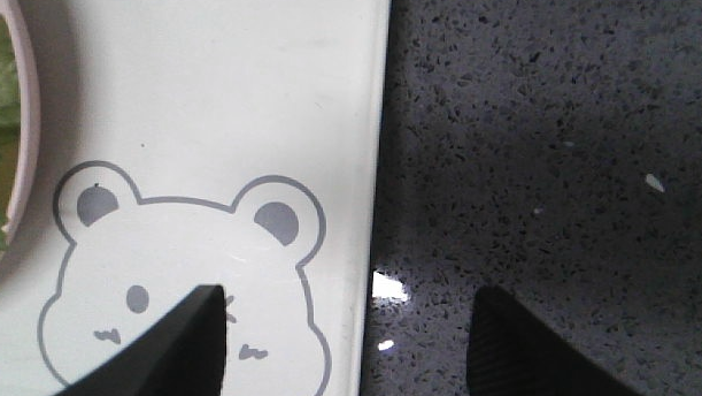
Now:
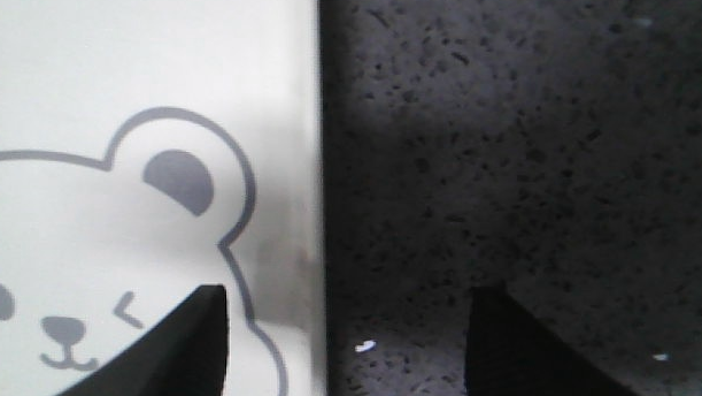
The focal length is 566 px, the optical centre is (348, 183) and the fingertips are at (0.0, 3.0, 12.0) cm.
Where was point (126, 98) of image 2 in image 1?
[251, 168]
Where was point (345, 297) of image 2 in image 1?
[375, 309]
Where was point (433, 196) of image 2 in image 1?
[438, 242]
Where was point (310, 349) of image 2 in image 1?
[350, 342]
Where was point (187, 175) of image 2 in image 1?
[282, 219]
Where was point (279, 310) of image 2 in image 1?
[331, 312]
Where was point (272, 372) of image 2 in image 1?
[321, 358]
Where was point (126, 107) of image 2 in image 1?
[250, 174]
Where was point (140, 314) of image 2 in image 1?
[235, 312]
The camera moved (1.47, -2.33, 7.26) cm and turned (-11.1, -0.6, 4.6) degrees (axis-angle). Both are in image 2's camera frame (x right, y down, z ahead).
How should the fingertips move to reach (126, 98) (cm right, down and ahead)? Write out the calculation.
Same point in image 1: (251, 168)
Lens distortion: small
Without the rotation = (251, 168) rotated by (11.1, 0.6, -4.6) degrees = (250, 64)
Disparity in x = 250 - 126 = 124 px
Pixels from centre = 250 - 348 = -98 px
Depth = (focal length · move right - pixels from centre · move ahead) / disparity = (566 · 1.47 - (-98) · 7.26) / 124 = (832.02 - (-711.48)) / 124 = 1543.5 / 124 = 12.4 cm
Right of the camera = (x - centre x) · depth / focal length = (126 - 348) · 12.4 / 566 = -4.9 cm
Down from the camera = (y - centre y) · depth / focal length = (98 - 183) · 12.4 / 566 = -1.9 cm
Offset = (right, down, depth) - fingertips = (-4.9, -1.9, 12.4) - (0.0, 3.0, 12.0) = (-4.9, -4.9, 0.4) cm
Is that point where the fingertips would close? no
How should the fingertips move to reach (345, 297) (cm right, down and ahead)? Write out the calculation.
Same point in image 1: (375, 309)
Lens distortion: small
Without the rotation = (375, 309) rotated by (11.1, 0.6, -4.6) degrees = (386, 195)
Disparity in y = 195 - 297 = -102 px
Pixels from centre = 195 - 183 = 12 px
Depth = (focal length · move down - pixels from centre · move ahead) / disparity = (566 · (-2.33) - 12 · 7.26) / (-102) = (-1318.78 - 87.12) / (-102) = -1405.9 / (-102) = 13.8 cm
Right of the camera = (x - centre x) · depth / focal length = (345 - 348) · 13.8 / 566 = -0.1 cm
Down from the camera = (y - centre y) · depth / focal length = (297 - 183) · 13.8 / 566 = 2.8 cm
Offset = (right, down, depth) - fingertips = (-0.1, 2.8, 13.8) - (0.0, 3.0, 12.0) = (-0.1, -0.2, 1.8) cm
Is that point where the fingertips would close? no
